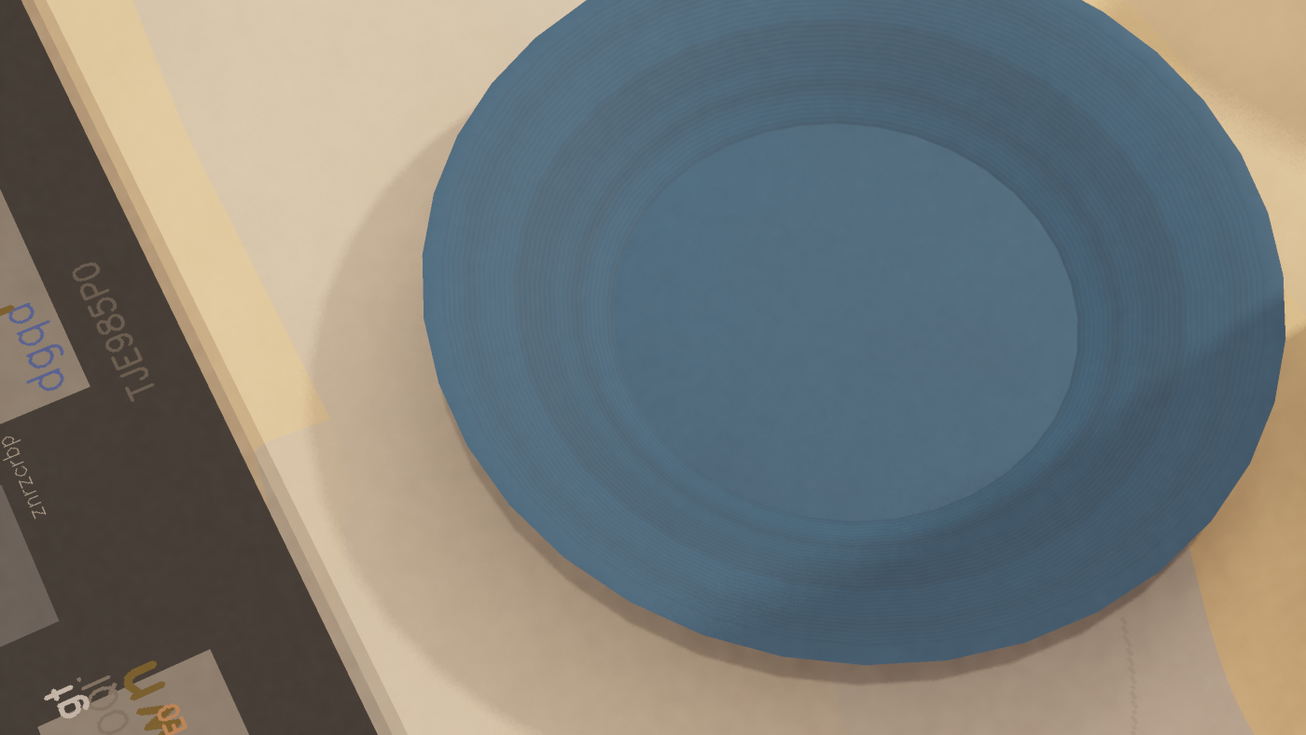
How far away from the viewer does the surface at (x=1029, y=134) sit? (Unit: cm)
It's roughly 40.6 centimeters from the lens.

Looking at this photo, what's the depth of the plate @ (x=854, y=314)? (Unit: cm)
Looks like 39.3 centimeters.

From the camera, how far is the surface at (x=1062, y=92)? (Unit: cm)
Approximately 40.6 centimeters.

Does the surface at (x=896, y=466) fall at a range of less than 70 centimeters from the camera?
yes

